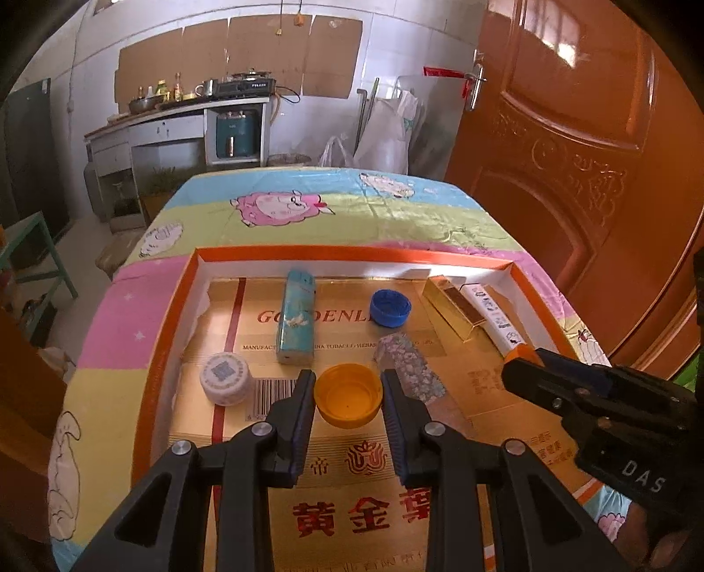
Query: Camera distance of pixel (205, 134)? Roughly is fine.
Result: 1076mm
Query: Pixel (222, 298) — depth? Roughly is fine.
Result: 194mm
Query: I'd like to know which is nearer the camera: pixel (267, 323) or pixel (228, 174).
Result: Pixel (267, 323)
